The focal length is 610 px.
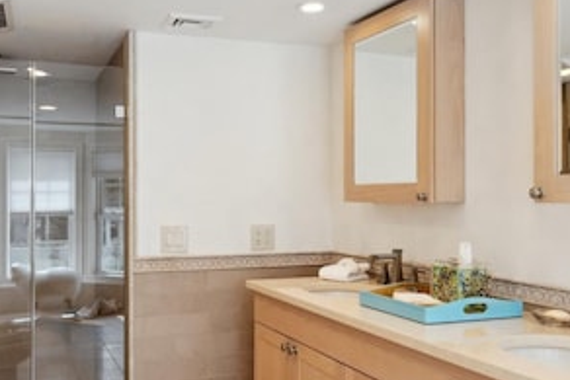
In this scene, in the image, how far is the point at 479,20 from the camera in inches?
89.0

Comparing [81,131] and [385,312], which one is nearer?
[385,312]

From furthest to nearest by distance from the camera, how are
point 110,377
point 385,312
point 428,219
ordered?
1. point 110,377
2. point 428,219
3. point 385,312

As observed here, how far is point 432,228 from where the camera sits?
252 cm

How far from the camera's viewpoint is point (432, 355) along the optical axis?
1596 mm

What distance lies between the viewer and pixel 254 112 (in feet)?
10.2

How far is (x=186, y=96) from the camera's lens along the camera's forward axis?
9.73 feet

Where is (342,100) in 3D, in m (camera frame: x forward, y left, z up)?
(3.09, -0.28, 0.45)

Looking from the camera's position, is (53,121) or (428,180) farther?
(53,121)

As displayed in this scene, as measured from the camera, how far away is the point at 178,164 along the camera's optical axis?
116 inches

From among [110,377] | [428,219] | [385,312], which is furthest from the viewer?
[110,377]

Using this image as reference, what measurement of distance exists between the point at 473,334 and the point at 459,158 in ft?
2.70

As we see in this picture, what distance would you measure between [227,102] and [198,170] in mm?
377

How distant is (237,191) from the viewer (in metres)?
3.06

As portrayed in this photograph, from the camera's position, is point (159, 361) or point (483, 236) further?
point (159, 361)

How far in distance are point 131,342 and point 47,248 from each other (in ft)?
2.30

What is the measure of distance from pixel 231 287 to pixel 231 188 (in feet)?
1.64

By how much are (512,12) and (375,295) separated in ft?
3.48

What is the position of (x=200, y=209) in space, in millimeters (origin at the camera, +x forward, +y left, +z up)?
(2981, 425, -98)

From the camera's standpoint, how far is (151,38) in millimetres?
2897

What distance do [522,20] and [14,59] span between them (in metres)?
2.43

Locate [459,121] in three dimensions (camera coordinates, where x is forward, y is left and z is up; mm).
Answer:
(2332, -648, 254)

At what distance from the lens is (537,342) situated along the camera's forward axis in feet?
5.47
